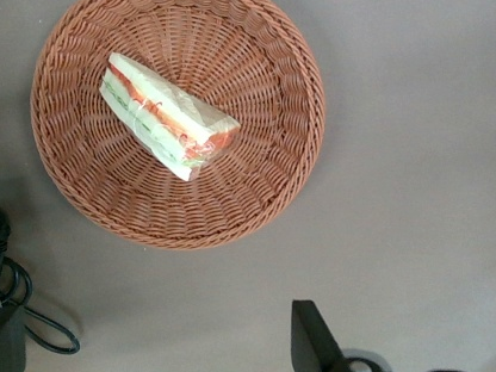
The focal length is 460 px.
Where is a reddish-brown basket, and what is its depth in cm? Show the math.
Location: (197, 25)
Opposite edges: (32, 108), (323, 108)
Size in pixels = 323 - 32 = 291 px
Physical size ~ 28.7 cm
Distance from the camera = focal length * physical size / size in pixels = 460 * 28.7 / 291 = 45.4 cm
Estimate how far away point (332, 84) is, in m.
0.506
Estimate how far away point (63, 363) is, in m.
0.621
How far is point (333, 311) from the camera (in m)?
0.606
